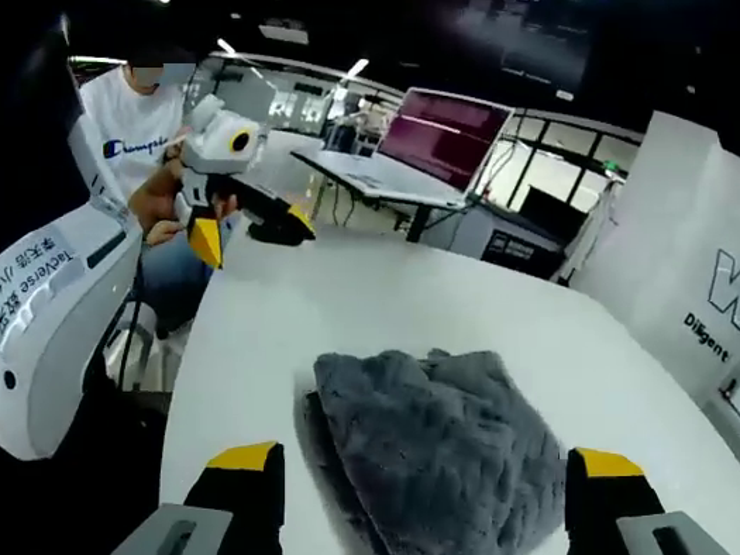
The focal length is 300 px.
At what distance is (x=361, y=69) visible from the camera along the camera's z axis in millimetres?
5206

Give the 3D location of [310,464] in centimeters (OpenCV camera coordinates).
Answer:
(-4.7, 13.0, 17.9)

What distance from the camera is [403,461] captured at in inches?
5.90

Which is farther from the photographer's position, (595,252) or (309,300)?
(595,252)

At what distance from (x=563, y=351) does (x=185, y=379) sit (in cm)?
57.0

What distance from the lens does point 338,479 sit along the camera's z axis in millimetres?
166

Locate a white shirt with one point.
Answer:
(127, 140)

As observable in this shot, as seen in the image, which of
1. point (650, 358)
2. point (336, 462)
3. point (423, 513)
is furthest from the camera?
point (650, 358)

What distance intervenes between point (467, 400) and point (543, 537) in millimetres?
129

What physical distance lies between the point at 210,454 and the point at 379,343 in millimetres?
218

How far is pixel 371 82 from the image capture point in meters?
5.390

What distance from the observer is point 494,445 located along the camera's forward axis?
0.528ft

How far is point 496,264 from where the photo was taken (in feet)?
7.483

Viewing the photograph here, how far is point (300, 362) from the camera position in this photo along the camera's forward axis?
10.55 inches

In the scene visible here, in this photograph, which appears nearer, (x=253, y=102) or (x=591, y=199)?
(x=591, y=199)

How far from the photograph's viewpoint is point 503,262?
2.289m

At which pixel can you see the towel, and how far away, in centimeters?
(430, 413), 18.4 centimeters

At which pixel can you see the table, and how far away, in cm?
(372, 302), 40.5 cm

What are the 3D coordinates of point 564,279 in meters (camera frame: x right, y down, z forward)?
(1.717, -0.024, 2.251)

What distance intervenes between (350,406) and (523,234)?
242.6 centimetres

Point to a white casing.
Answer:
(37, 316)
